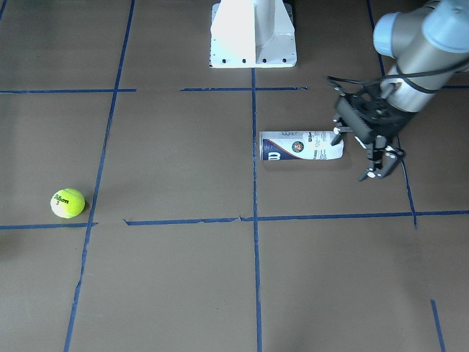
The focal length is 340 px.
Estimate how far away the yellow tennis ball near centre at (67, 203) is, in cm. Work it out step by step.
Edges: (67, 188), (67, 218)
Physical span: about 6.9 cm
Span in pixels = 218 - 188 = 30 px
Distance = focal length * physical span / span in pixels = 340 * 6.9 / 30 = 78.2 cm
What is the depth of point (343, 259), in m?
0.80
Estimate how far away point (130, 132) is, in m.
0.92
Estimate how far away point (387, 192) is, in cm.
88.1
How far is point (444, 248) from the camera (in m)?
0.82
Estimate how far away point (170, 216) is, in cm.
82.6
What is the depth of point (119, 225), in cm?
81.1
